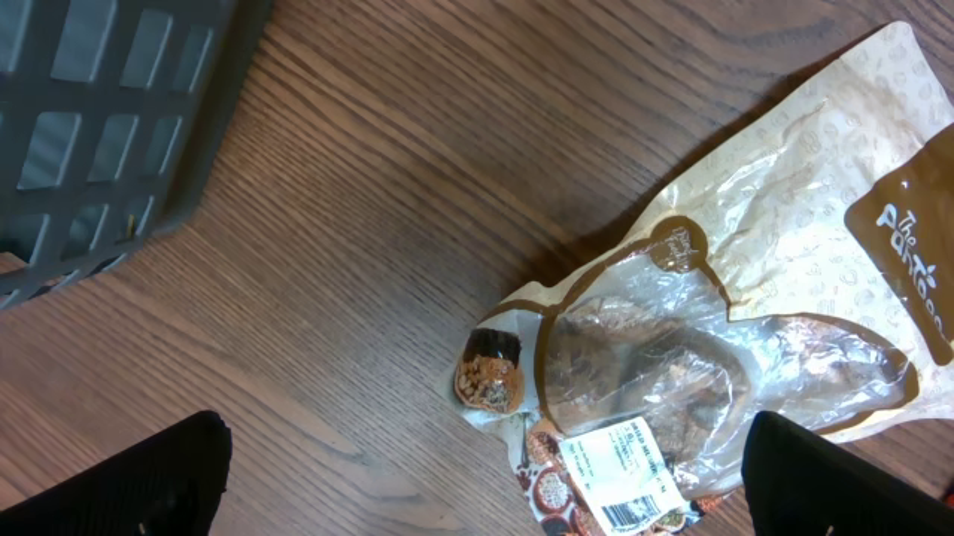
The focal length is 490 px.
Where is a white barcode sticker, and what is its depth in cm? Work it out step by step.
Location: (620, 475)
Endpoints: (583, 495), (661, 457)
Span in pixels = sqrt((661 - 583)**2 + (495 - 457)**2) = 87 px
Actual span ~ 3.8 cm
Depth = focal length * actual span / span in pixels = 490 * 3.8 / 87 = 21.4 cm
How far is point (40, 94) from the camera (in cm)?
13.3
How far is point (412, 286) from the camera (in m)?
0.240
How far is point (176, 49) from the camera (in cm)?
17.3
